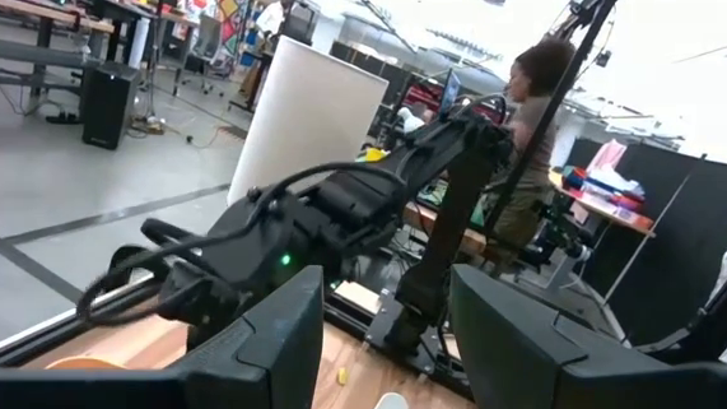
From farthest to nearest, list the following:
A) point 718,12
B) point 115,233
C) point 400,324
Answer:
point 718,12 > point 115,233 > point 400,324

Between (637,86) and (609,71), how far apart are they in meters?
0.318

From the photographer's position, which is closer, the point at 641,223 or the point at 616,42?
the point at 641,223

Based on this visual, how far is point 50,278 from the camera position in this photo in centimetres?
171.1

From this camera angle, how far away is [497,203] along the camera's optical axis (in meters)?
1.797

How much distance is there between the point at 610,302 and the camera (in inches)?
148.27

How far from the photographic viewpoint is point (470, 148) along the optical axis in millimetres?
473

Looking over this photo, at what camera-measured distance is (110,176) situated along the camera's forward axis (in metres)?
2.800

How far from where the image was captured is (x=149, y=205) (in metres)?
2.640

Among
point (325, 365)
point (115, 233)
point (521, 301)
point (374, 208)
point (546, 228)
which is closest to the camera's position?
point (521, 301)

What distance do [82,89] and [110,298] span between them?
3.302 meters

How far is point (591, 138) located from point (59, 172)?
16.773ft

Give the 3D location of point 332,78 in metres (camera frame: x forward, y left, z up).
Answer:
(0.502, 0.037, 0.152)

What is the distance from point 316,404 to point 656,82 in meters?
5.206

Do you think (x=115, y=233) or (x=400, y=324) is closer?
(x=400, y=324)

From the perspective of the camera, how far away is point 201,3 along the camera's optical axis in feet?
18.068

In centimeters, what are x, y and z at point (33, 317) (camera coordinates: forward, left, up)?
(149.7, 124.6, -42.8)

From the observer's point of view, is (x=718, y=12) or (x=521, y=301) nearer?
(x=521, y=301)

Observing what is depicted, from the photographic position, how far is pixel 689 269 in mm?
3104

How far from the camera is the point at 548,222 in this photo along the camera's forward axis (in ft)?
5.865

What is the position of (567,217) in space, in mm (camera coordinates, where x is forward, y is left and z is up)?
(1652, -808, -51)

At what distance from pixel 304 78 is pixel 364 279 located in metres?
2.194

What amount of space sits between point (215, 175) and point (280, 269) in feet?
11.473
